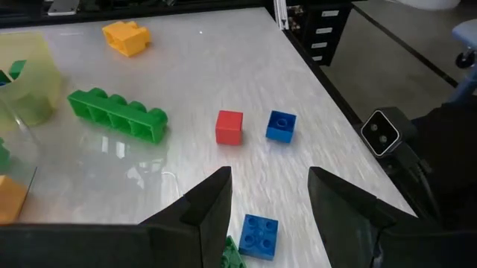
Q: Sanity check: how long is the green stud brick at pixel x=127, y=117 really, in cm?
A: 13.0 cm
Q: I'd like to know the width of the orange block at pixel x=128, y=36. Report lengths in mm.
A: 75 mm
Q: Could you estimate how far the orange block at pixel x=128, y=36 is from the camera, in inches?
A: 15.8 in
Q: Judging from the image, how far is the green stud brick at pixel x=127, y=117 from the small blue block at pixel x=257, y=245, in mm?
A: 202 mm
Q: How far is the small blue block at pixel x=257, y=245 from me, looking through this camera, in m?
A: 0.213 m
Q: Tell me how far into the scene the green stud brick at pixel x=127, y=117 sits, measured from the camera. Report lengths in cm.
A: 28.2 cm
